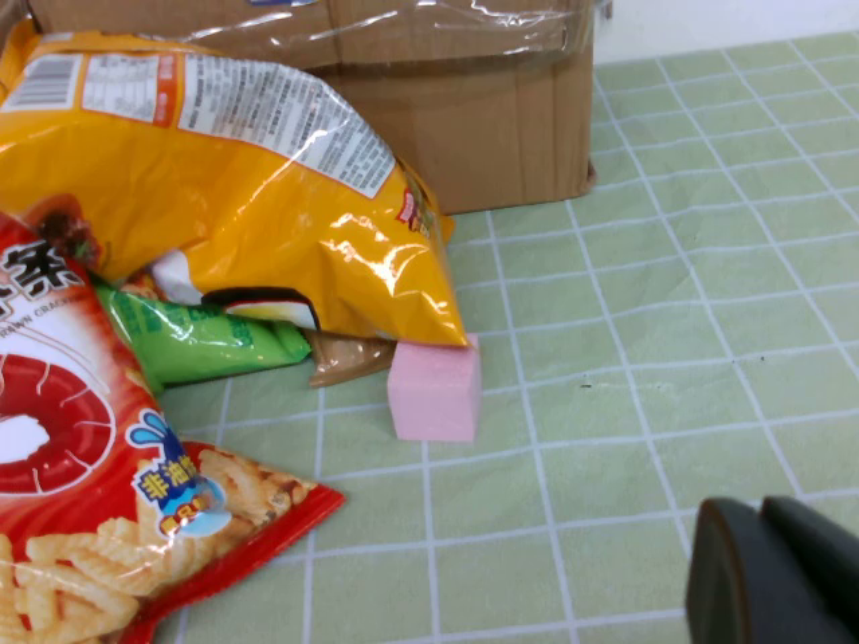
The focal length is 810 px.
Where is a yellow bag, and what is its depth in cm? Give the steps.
Pixel: (230, 173)
Endpoints: (213, 301), (263, 62)
Apparent size = √((263 - 213)² + (301 - 62)²) = 244 px
True size ≈ 10.9 cm
Depth = focal length × true size / apparent size = 810 × 10.9 / 244 = 36.2 cm
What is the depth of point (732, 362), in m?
0.387
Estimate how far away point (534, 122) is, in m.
0.466
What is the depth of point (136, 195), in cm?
33.4
